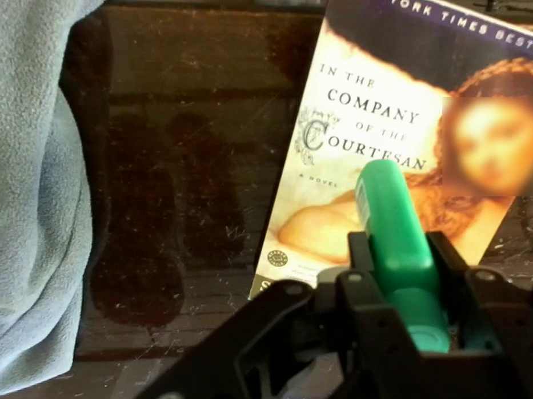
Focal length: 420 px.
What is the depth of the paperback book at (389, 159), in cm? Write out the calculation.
Real span: about 12.6 cm
Edges: (292, 132), (516, 195)
Span in the image = sqrt((516 - 292)^2 + (195 - 132)^2) = 233 px
Depth = focal length * real span / span in the image = 420 * 12.6 / 233 = 22.7 cm
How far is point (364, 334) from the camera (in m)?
0.094
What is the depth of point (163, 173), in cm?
25.1
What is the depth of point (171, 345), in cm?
33.6
